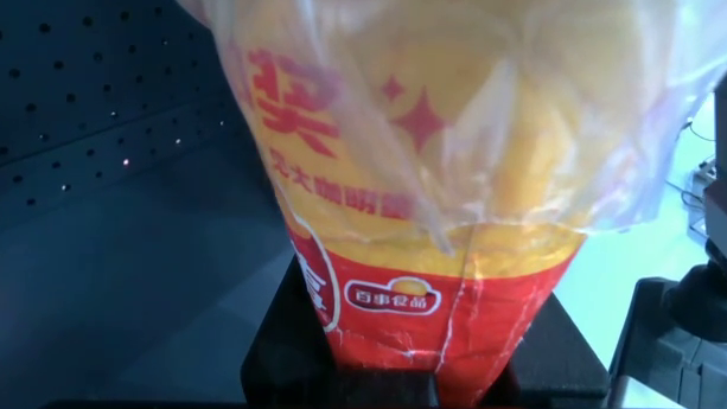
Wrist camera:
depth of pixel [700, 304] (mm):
475
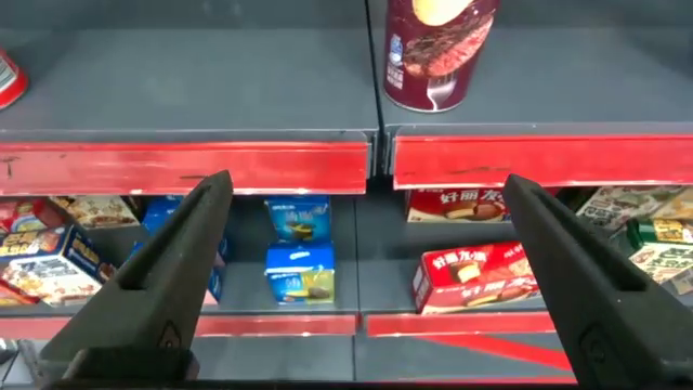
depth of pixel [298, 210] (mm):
548
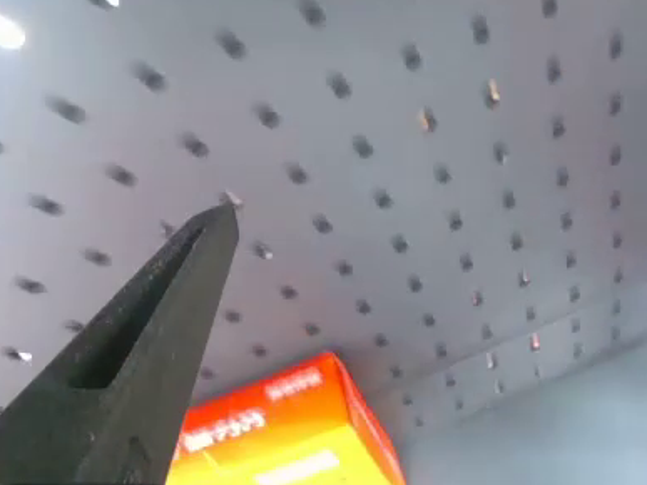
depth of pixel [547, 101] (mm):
193
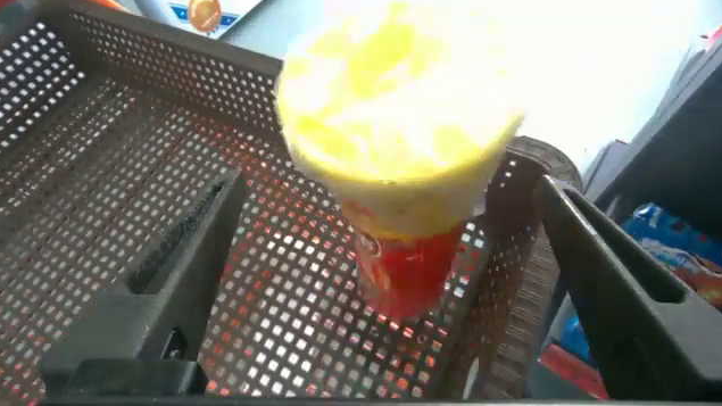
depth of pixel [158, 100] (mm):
424
